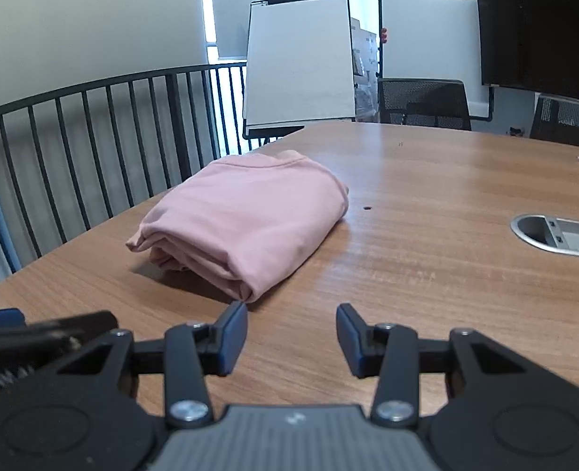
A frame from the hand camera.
- What's farther from the viewpoint: the spot at pixel (199, 385) or the spot at pixel (437, 95)?
- The spot at pixel (437, 95).
- From this vantage point, how far off is the spot at pixel (255, 103)? No need to be exact.
- 7 ft.
- Camera-to-spot at pixel (384, 109) range? No need to be exact.
- 6 ft.
- Which sits closer to the camera, the spot at pixel (24, 18) or the spot at pixel (285, 109), in this frame?
- The spot at pixel (24, 18).
- Estimate, in the real 3D scene, the distance from the spot at pixel (24, 18) to the spot at pixel (255, 103). No need to be exact.
- 5 ft.
